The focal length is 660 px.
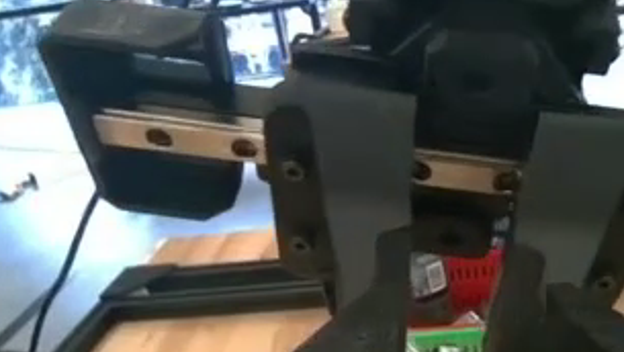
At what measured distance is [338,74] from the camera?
14.4 centimetres

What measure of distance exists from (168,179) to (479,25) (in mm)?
90

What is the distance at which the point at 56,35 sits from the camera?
142 mm

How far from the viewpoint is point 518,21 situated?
0.15 metres

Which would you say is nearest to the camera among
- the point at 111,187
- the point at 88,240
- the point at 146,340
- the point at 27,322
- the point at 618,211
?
the point at 618,211

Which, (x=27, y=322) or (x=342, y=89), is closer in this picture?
(x=342, y=89)

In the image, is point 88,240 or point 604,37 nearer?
point 604,37

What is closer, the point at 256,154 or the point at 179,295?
the point at 256,154

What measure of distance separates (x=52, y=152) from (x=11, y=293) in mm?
1845

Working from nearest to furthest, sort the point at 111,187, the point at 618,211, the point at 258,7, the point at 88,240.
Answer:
the point at 618,211 < the point at 111,187 < the point at 88,240 < the point at 258,7

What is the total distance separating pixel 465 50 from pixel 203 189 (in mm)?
80

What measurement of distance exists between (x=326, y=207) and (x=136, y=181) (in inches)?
2.65

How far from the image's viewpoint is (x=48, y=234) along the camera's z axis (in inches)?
133.30

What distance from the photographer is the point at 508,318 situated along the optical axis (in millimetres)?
116

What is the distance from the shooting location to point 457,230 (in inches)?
6.62

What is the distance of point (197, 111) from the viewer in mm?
159

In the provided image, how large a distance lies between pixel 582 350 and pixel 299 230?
0.08 m

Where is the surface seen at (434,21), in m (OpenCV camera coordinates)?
(0.028, -0.035, 0.148)

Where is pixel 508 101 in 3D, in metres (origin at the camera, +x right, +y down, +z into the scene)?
(0.044, -0.017, 0.146)

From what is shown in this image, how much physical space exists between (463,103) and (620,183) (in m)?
0.04

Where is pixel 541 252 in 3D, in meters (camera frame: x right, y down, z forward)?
(0.045, 0.015, 0.125)

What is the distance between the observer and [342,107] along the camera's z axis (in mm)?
133

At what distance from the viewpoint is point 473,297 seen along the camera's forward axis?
20.36 inches
